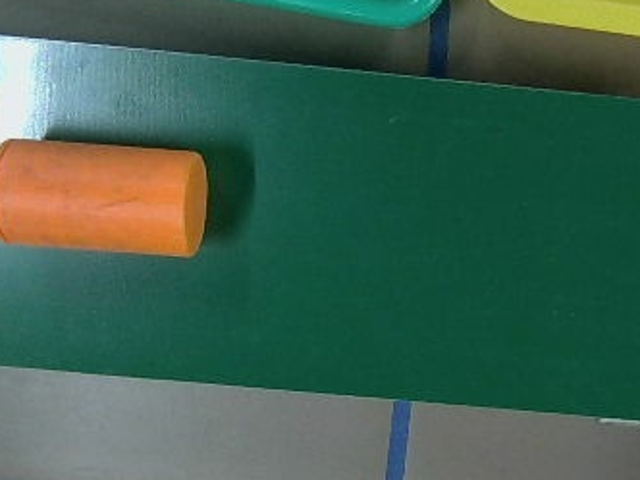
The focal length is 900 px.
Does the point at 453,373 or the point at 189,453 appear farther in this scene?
the point at 189,453

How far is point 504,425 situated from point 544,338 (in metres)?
0.096

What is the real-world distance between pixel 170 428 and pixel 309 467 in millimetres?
79

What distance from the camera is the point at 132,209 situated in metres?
0.390

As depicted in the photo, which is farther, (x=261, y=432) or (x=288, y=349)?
(x=261, y=432)

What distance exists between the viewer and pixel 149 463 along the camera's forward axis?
50.8 centimetres

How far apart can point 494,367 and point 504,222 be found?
68 millimetres

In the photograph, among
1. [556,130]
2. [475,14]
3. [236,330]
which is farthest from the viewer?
[475,14]

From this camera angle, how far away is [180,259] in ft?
1.391

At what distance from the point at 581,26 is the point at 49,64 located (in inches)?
9.78

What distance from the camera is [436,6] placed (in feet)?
1.428

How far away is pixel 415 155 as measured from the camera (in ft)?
1.333

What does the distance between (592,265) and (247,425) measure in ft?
0.694

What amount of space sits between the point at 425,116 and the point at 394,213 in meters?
0.046

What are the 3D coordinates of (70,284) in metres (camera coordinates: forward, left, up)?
(0.430, 0.114, -0.021)

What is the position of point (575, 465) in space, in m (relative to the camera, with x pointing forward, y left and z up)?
(0.487, -0.142, -0.126)

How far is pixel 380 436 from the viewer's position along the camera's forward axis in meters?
0.494

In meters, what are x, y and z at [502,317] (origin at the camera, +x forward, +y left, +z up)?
(0.411, -0.085, -0.036)

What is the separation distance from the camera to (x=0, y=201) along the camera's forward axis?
39.6cm

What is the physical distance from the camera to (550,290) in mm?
407

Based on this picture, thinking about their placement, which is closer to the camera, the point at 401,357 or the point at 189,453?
the point at 401,357

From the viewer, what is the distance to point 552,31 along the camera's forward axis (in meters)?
0.460

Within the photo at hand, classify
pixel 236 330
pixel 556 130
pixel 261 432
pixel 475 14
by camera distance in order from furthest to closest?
pixel 261 432, pixel 475 14, pixel 236 330, pixel 556 130
